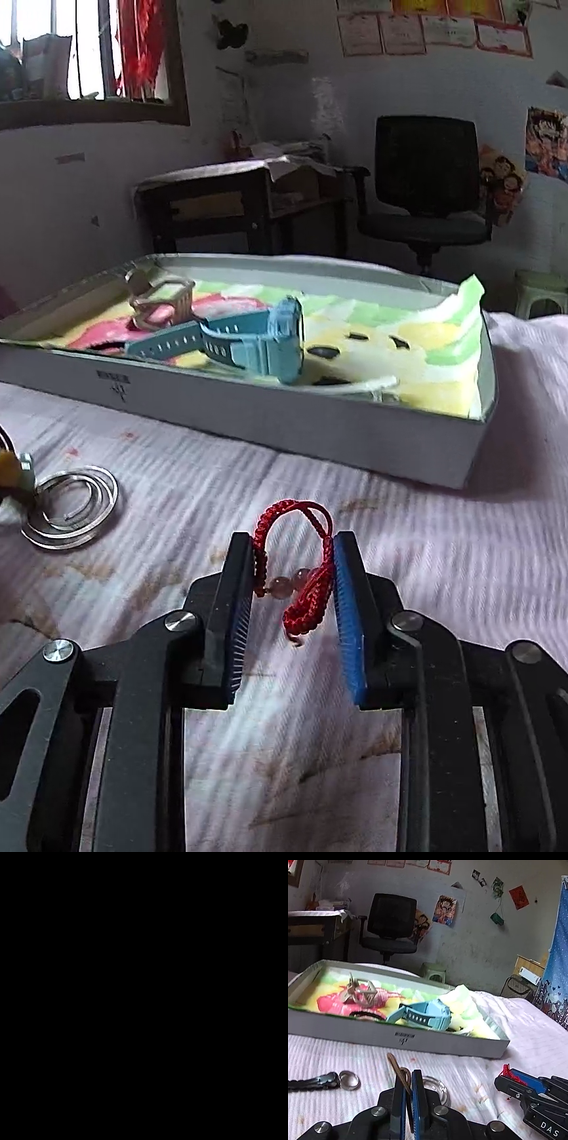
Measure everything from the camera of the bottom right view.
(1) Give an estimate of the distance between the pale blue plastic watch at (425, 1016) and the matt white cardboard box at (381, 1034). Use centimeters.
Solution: About 8.3 centimeters
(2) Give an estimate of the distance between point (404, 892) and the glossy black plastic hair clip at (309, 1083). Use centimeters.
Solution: About 217.0 centimeters
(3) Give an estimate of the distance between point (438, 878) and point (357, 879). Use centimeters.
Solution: About 92.5 centimeters
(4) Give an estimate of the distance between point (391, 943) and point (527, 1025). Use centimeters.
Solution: About 135.3 centimeters
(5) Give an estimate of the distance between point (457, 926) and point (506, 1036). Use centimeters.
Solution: About 218.1 centimeters
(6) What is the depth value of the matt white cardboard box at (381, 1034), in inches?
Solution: About 7.9 inches
